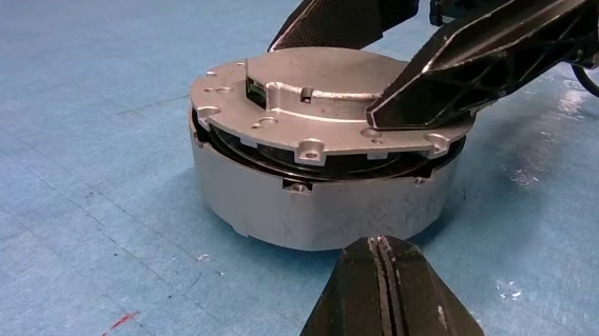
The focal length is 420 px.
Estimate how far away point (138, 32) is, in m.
0.29
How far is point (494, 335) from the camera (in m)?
0.12
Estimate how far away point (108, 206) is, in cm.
14.7
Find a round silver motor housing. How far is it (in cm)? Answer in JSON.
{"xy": [293, 102], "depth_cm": 11.5}
